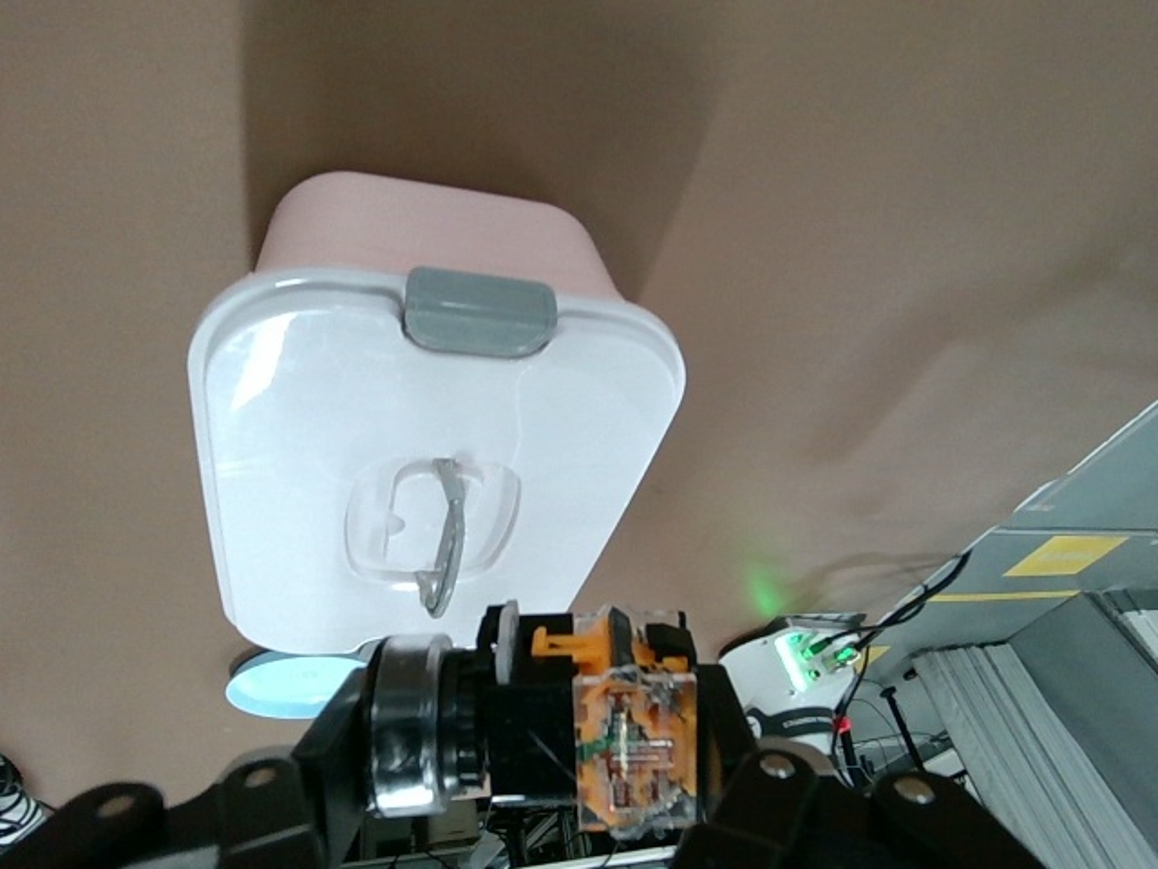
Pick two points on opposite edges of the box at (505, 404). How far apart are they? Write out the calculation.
Physical size ≈ 23.1 cm
Edges: (197, 420), (681, 395)
Apparent size = √((681 − 197)² + (420 − 395)²) = 485 px
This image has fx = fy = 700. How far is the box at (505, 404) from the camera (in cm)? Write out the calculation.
Distance = focal length × physical size / apparent size = 700 × 23.1 / 485 = 33.3 cm
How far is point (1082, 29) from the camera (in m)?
0.417
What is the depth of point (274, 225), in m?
0.359
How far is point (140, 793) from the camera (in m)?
0.105
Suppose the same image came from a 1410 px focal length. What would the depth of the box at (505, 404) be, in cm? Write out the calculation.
Distance = focal length × physical size / apparent size = 1410 × 23.1 / 485 = 67.2 cm
